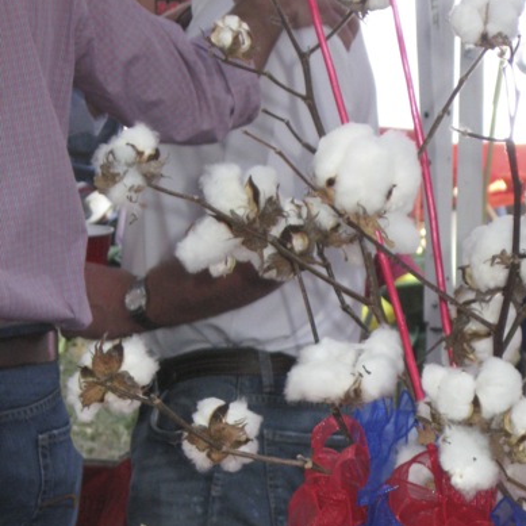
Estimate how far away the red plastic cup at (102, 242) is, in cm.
454.7
